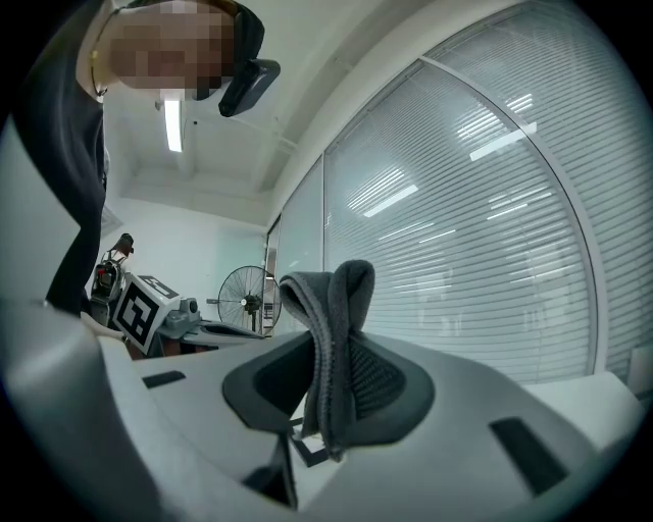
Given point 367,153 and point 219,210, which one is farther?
point 219,210

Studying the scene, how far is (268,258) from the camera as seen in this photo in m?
2.469

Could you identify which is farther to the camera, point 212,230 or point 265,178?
point 265,178

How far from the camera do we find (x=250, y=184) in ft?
8.764

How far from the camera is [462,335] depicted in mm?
324

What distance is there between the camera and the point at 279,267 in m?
1.670

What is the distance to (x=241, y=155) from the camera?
209.7 cm

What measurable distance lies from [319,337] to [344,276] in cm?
4.6

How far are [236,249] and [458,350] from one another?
2.712m

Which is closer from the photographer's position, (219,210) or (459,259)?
(459,259)

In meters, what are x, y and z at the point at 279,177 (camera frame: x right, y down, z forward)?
(-1.006, -1.499, 2.608)

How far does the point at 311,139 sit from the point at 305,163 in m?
0.372

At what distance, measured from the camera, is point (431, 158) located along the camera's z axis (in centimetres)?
45.7

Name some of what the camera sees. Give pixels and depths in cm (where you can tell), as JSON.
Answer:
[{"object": "standing fan", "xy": [243, 299]}, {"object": "cloth", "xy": [333, 342], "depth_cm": 9.4}]

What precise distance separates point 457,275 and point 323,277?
44.5 centimetres

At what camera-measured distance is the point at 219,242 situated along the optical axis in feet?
6.866

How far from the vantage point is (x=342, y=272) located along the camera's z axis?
11.2 centimetres

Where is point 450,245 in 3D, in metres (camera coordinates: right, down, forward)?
(0.353, -0.038, 0.396)
